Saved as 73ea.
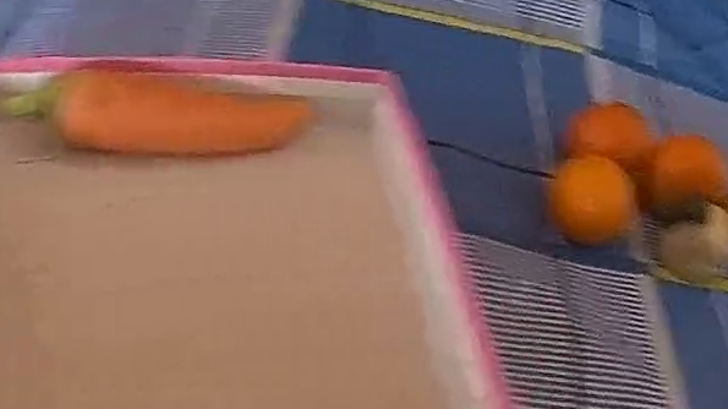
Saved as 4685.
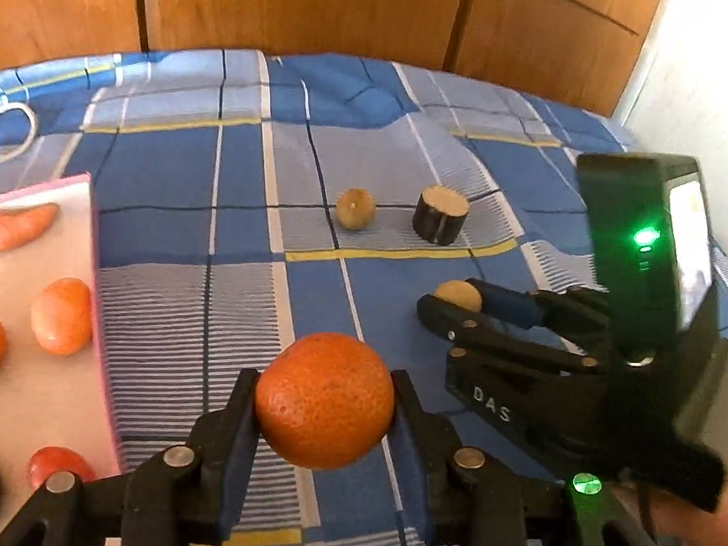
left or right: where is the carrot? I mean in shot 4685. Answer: left
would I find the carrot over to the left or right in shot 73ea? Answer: left
